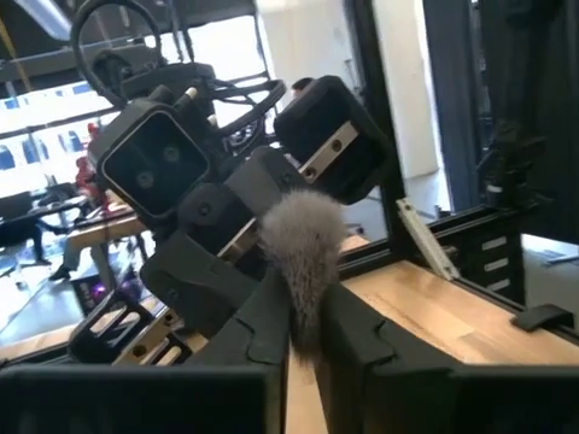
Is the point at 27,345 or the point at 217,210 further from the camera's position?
the point at 27,345

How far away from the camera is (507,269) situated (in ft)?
2.40

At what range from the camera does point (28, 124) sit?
11.407ft

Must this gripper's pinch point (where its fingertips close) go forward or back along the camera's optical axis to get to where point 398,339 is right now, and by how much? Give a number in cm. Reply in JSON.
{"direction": "back", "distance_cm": 4.2}

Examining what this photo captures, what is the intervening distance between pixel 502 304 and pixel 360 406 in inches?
19.78

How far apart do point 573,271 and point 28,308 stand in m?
4.02

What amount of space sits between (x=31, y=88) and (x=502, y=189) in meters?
4.08

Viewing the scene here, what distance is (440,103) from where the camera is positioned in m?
2.96

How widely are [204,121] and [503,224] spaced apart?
66.8cm

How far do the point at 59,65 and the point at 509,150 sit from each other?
13.146 ft

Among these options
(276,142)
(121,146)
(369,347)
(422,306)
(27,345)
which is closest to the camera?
(369,347)

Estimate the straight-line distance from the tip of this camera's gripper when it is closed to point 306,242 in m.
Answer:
0.02

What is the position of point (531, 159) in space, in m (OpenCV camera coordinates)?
(0.420, -0.100, 0.706)

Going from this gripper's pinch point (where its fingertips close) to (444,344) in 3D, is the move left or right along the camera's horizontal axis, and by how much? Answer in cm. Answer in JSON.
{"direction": "right", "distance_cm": 16.9}

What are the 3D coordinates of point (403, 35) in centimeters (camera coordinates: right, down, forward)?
(101.2, -162.4, 356.3)

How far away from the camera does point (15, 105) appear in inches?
135.49

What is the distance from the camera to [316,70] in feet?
12.70

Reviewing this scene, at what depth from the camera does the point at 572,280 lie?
2.07 m

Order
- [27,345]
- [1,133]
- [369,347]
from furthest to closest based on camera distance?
[1,133], [27,345], [369,347]

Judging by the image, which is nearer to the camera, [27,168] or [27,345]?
[27,345]

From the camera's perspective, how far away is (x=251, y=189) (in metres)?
0.18

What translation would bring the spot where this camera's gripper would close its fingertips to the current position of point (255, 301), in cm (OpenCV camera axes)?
(-1.0, -0.2, -2.7)

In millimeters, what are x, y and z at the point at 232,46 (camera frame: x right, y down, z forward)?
(-548, -1615, 3674)

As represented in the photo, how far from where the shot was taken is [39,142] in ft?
11.47

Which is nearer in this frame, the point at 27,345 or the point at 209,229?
the point at 209,229

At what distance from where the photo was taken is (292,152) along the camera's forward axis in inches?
8.15

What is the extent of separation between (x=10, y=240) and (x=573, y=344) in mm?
4173
